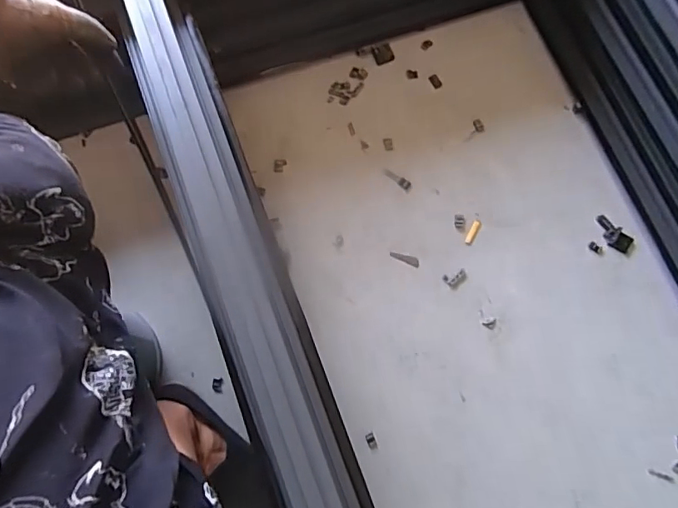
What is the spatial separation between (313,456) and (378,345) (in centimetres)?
21.0

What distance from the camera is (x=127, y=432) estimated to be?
0.841ft

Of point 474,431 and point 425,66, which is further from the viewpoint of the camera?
point 425,66

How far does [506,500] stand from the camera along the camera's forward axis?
1.976 feet

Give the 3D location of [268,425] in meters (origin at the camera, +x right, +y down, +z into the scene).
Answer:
(-0.069, 0.167, 0.470)

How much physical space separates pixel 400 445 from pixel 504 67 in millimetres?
569

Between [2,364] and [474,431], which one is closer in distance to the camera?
[2,364]

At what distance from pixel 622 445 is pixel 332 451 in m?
0.407

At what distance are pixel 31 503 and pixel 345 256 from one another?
499mm

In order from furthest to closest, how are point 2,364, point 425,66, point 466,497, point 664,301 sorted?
point 425,66 → point 664,301 → point 466,497 → point 2,364

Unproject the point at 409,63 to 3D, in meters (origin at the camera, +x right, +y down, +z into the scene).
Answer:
(0.106, -0.286, 0.730)

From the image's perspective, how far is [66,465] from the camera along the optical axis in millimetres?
209

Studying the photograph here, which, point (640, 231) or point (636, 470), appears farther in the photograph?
point (640, 231)

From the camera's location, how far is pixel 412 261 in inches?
26.20

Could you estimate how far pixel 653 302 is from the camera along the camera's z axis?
65.9cm

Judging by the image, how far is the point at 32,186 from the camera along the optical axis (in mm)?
280

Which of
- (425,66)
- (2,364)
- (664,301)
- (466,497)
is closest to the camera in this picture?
(2,364)

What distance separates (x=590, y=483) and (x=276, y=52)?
712mm

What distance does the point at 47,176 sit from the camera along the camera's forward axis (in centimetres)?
29.2

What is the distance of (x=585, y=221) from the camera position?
686 millimetres

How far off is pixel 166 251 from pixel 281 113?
25.7 centimetres

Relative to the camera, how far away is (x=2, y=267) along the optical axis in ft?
0.864

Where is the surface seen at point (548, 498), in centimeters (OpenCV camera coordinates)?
(26.1, 30.4, 60.4)
